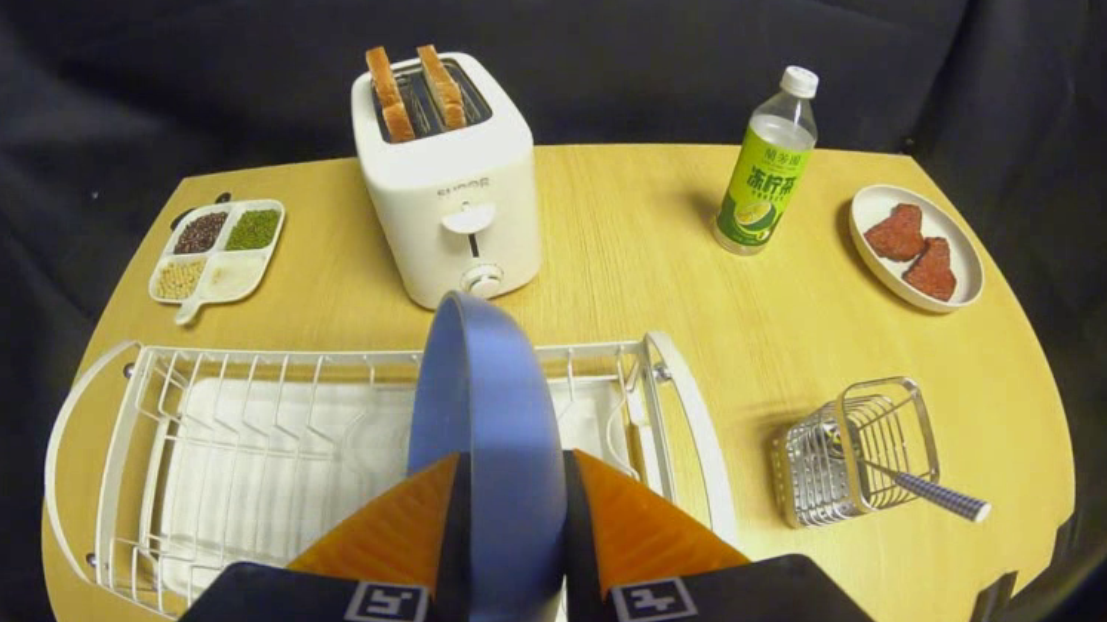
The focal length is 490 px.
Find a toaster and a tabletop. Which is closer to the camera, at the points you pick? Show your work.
Toaster: at (448, 188), depth ≈ 30.8 cm
Tabletop: at (657, 248), depth ≈ 46.2 cm
Depths: 30.8 < 46.2
Answer: toaster
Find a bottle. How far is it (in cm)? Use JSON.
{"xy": [768, 166], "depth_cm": 36.4}
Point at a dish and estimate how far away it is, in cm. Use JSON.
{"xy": [916, 248], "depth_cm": 43.0}
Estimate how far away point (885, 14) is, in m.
0.482
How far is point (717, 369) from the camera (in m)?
0.365
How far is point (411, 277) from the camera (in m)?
0.379
